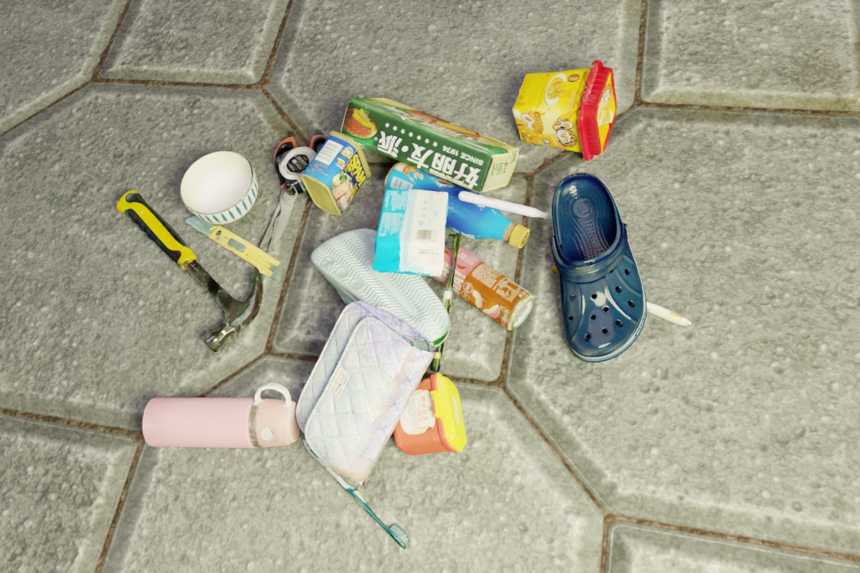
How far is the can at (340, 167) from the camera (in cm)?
108.0
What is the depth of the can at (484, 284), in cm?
98.5
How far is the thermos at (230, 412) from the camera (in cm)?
95.3
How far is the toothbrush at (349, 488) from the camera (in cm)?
91.5
